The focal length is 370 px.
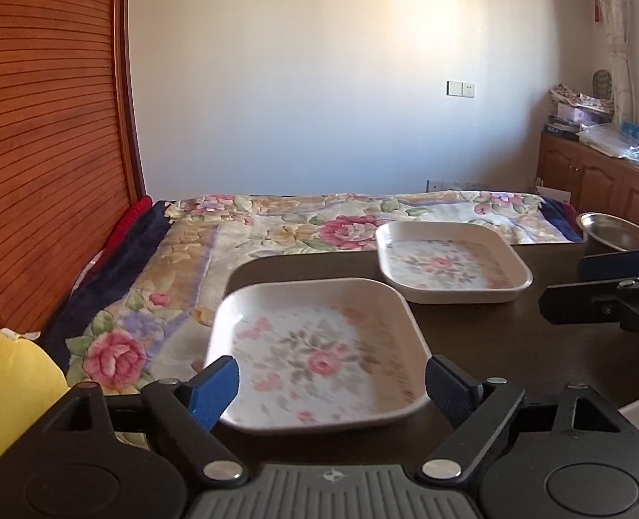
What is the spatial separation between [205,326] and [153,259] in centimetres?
30.5

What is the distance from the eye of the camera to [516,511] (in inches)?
1.69

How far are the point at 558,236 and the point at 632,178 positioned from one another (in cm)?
70.0

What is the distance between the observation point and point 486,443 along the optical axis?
6.4 cm

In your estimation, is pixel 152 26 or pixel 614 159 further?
pixel 152 26

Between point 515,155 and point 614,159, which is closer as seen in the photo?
point 614,159

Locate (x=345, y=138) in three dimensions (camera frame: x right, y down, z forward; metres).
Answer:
(0.139, -0.661, 1.953)

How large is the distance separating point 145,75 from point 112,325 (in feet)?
5.608

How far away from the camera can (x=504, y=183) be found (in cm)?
207.1

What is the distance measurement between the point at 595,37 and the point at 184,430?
2.762 meters

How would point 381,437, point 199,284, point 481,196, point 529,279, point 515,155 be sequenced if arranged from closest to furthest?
1. point 381,437
2. point 529,279
3. point 199,284
4. point 481,196
5. point 515,155

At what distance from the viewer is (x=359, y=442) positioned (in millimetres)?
196

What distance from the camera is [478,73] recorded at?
177.5 cm

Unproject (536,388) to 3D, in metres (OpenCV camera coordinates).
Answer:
(0.152, 0.089, 0.218)

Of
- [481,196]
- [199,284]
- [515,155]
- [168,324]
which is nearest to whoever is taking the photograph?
[168,324]

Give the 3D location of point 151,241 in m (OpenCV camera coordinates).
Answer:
(-0.468, -0.054, 0.962)

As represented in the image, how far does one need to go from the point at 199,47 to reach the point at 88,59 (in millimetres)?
1141

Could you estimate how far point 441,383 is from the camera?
0.114 meters

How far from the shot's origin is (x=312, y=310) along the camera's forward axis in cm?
30.7

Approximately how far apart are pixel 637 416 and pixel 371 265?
0.933 feet

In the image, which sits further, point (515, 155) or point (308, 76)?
point (515, 155)

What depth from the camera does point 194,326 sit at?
67.3cm

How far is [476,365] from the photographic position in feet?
0.805
